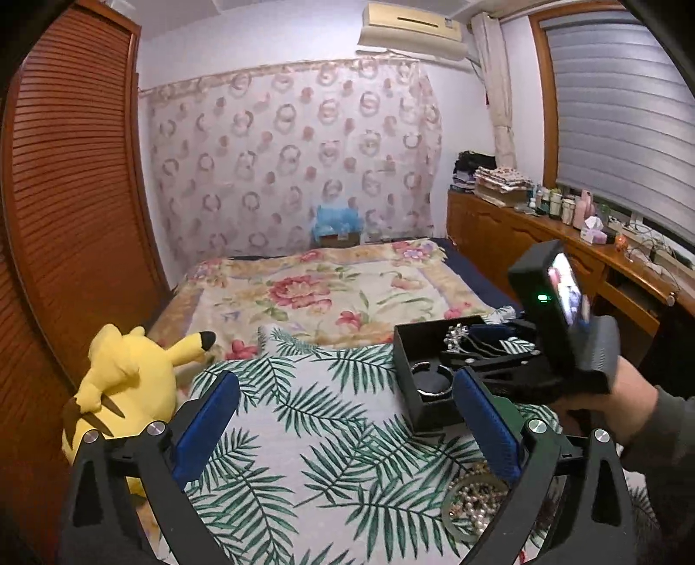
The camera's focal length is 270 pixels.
- front-most of the spot at column 316, row 256, the spot at column 246, row 514: the spot at column 246, row 514
- the spot at column 436, row 448 z-depth: 0.233 metres
- true distance the spot at column 534, row 403 to the spot at column 246, row 514: 0.271 metres
- depth reading for the spot at column 466, row 361: 0.232 metres
- d(the spot at column 436, row 448, the spot at column 466, row 361): 0.102 metres
- the spot at column 534, row 403 distance from viewpoint: 0.149 metres
- the spot at column 190, row 393 depth value: 0.299 metres
